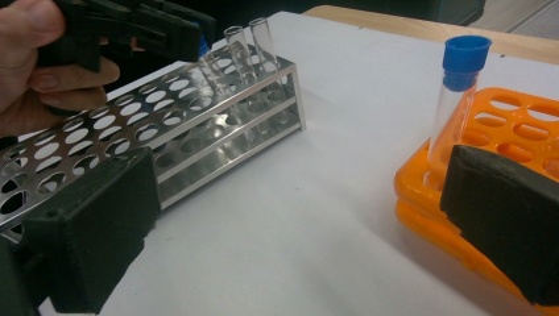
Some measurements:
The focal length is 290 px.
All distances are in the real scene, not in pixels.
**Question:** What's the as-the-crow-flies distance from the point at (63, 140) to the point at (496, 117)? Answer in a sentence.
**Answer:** Measured in 3D, the distance from the point at (63, 140) to the point at (496, 117) is 32.1cm.

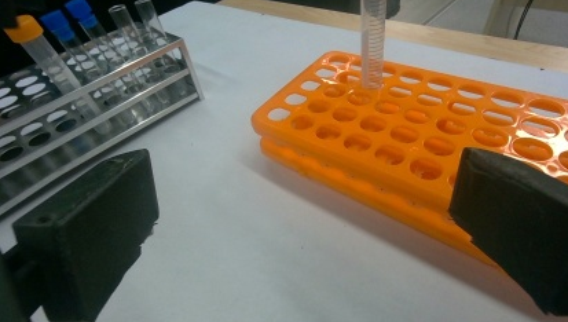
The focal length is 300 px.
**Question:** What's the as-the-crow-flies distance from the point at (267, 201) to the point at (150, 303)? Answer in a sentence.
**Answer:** Measured in 3D, the distance from the point at (267, 201) to the point at (150, 303) is 10.4cm.

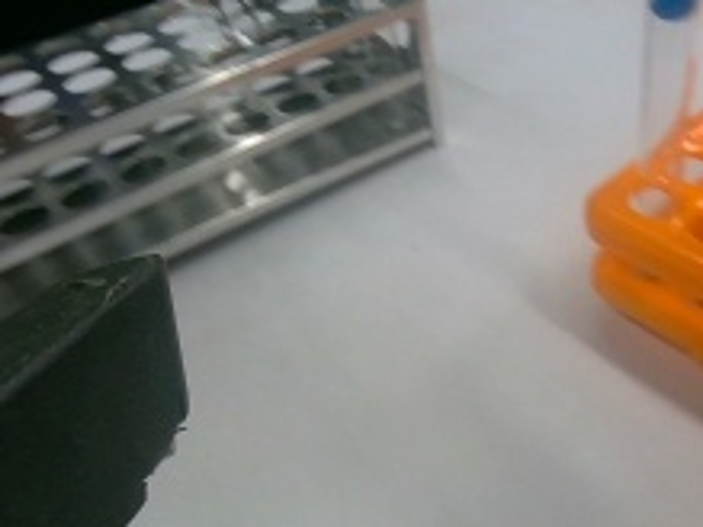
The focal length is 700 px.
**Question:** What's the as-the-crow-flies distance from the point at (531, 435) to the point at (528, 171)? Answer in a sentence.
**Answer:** Measured in 3D, the distance from the point at (531, 435) to the point at (528, 171) is 14.4cm.

